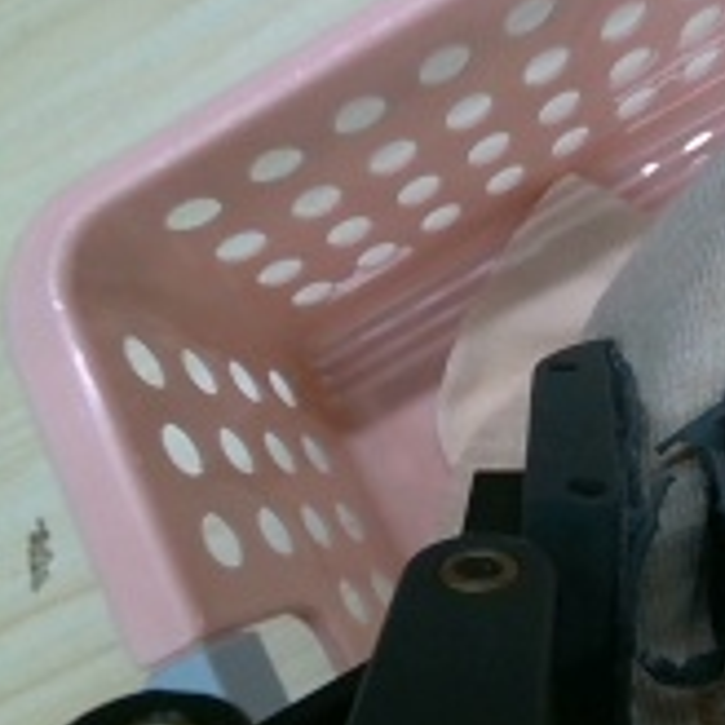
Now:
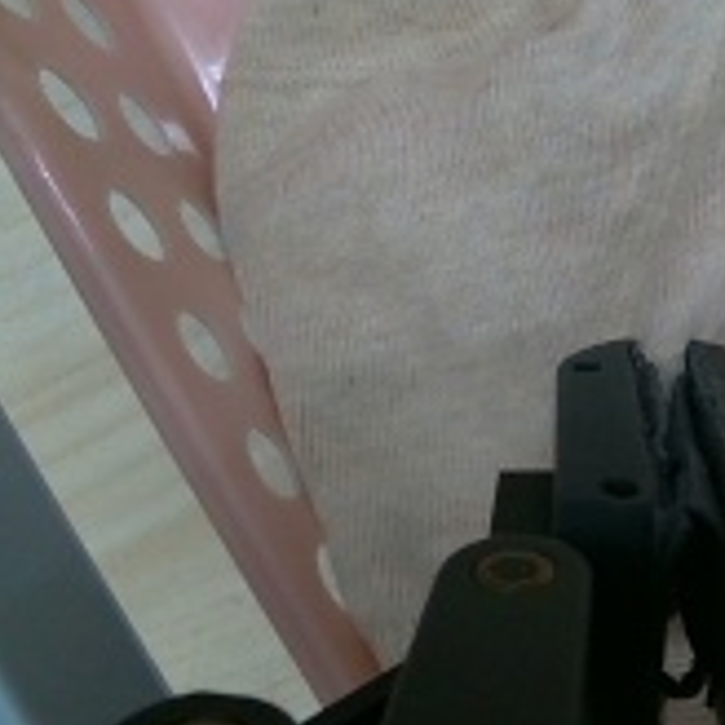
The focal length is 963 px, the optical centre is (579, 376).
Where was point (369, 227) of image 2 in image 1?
hidden
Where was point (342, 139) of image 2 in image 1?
hidden
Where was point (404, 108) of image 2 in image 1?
hidden
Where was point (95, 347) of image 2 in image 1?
hidden
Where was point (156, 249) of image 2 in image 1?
hidden
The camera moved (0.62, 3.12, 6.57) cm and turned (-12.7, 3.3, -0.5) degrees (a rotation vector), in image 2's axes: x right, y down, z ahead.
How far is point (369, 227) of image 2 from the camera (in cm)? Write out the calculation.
Match in image 1: hidden, so can't triangulate
Estimated depth: about 10.5 cm
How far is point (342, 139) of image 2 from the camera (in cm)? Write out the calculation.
Match in image 1: hidden, so can't triangulate
Estimated depth: about 10.8 cm
